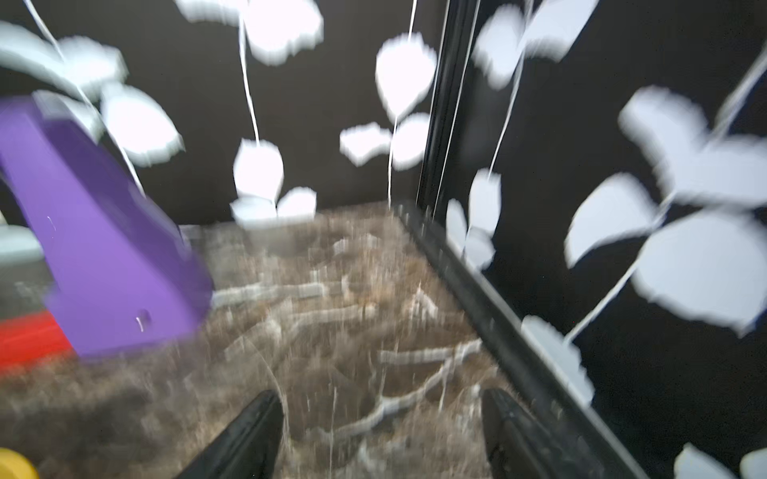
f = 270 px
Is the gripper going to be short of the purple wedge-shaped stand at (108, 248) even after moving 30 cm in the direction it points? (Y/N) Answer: N
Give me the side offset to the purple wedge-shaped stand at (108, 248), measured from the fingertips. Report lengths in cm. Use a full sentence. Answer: I need to move sideways to line up with the purple wedge-shaped stand at (108, 248), and the move is 22.3 cm to the left.
